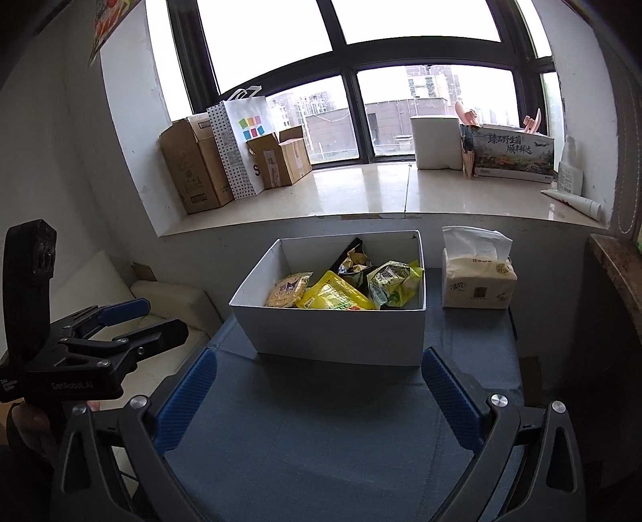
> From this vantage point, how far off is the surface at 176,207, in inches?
about 36.1 in
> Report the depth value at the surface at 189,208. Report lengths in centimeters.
about 94.5 cm
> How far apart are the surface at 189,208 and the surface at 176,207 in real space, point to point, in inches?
about 2.4 in
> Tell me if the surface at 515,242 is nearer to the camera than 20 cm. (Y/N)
N
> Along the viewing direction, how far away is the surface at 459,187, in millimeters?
about 531 mm
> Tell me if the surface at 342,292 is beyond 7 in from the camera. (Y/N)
Y
